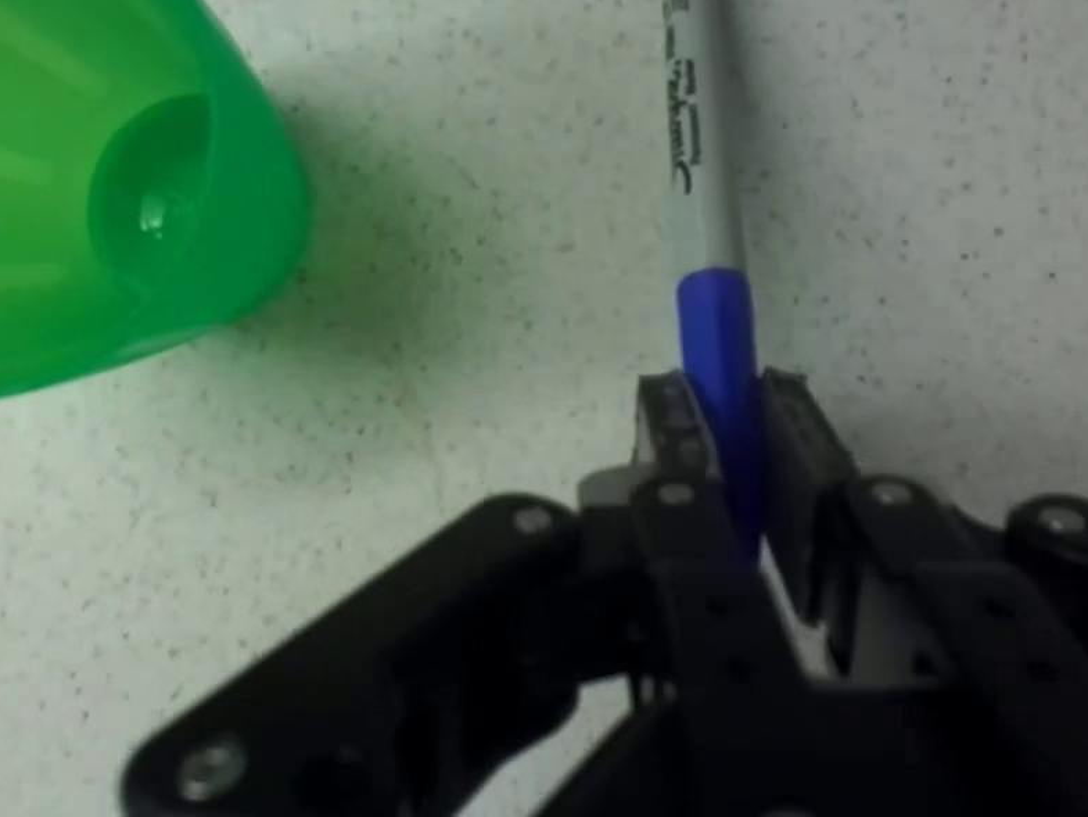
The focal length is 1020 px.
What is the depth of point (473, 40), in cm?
21.8
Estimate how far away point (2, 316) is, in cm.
18.1
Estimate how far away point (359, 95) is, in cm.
22.0
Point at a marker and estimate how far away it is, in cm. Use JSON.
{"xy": [715, 315], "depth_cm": 17.0}
